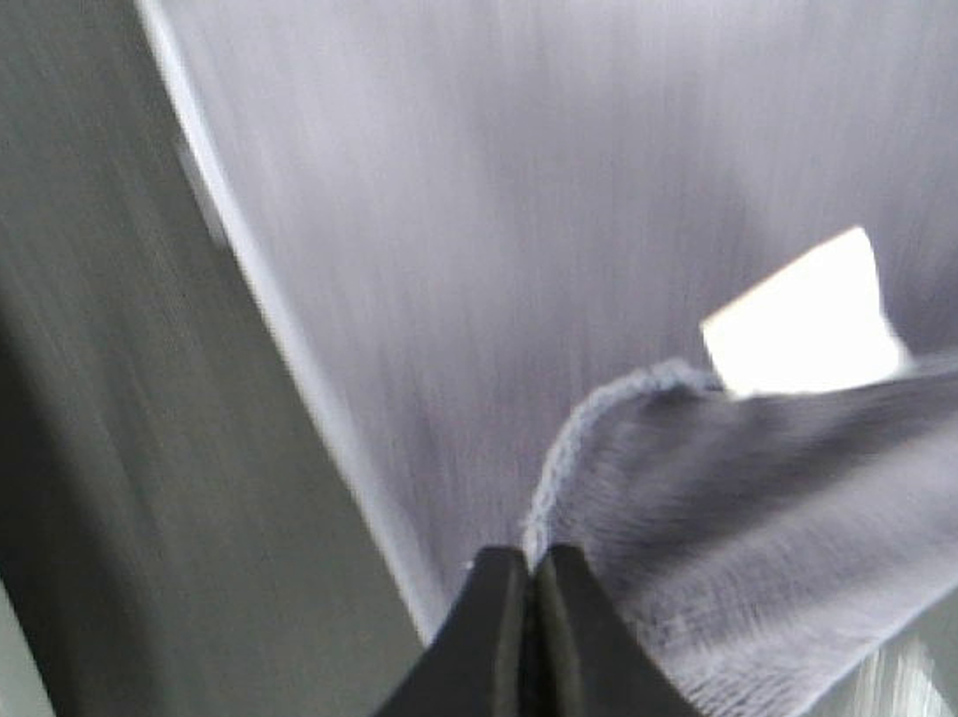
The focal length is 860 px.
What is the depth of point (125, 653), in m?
0.296
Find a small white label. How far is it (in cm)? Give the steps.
Location: (811, 332)
Opposite edges: (712, 358), (879, 300)
Apparent span = sqrt((879 - 712)^2 + (358 - 300)^2) = 177 px
True span ≈ 5.6 cm
Depth = focal length * true span / apparent span = 860 * 5.6 / 177 = 27.2 cm
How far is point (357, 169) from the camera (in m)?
0.266
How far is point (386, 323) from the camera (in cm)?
27.6
